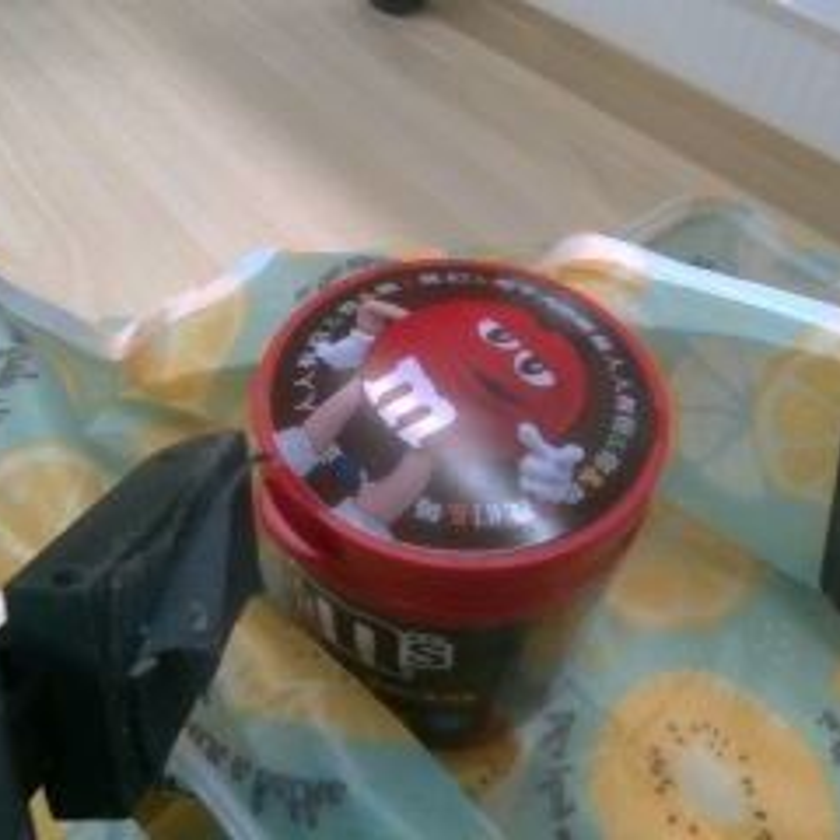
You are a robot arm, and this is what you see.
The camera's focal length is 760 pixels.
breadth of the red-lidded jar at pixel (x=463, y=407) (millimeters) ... 59
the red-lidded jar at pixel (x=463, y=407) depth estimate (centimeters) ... 11.4
